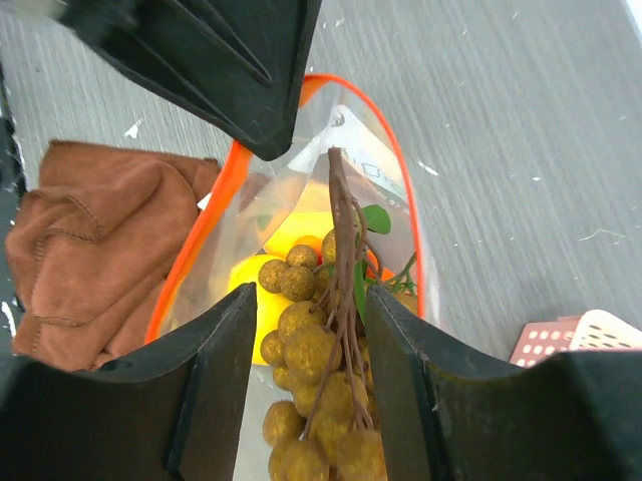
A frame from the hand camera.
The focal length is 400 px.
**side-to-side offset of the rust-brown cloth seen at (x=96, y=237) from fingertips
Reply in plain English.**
From here, 16.4 cm to the left.

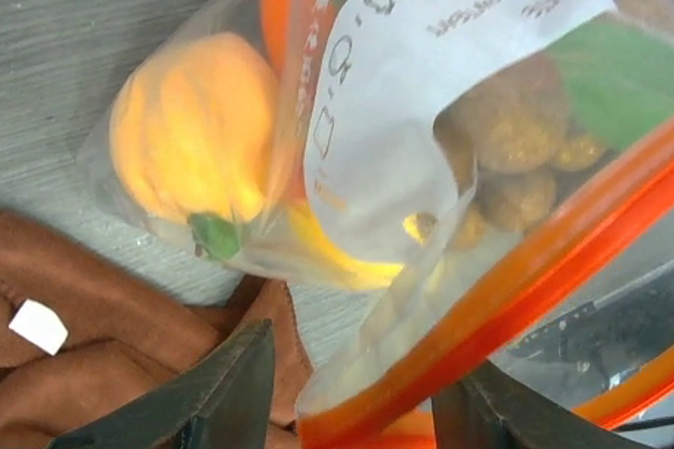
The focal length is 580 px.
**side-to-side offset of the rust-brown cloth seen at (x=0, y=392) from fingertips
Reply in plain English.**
From here, 16.5 cm to the left.

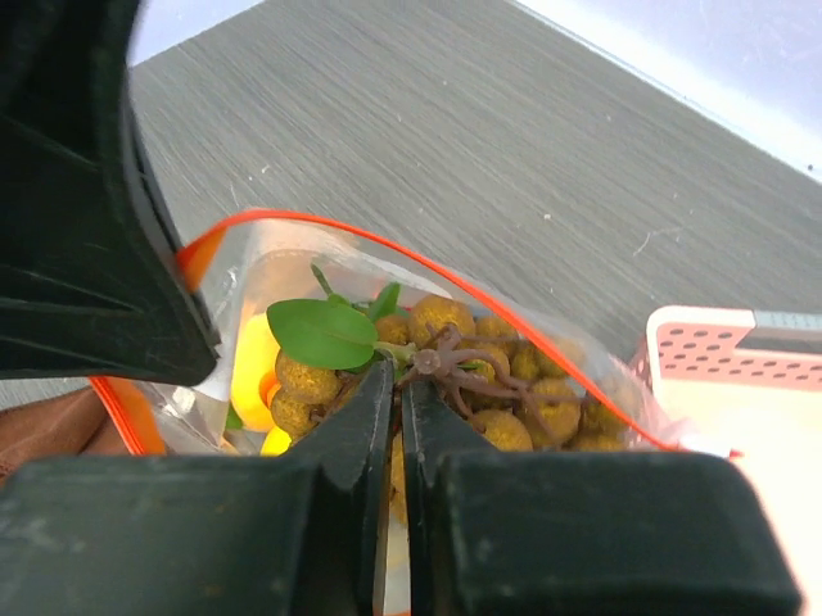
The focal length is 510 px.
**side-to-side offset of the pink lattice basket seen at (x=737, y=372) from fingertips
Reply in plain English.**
From here, 23.6 cm to the right.

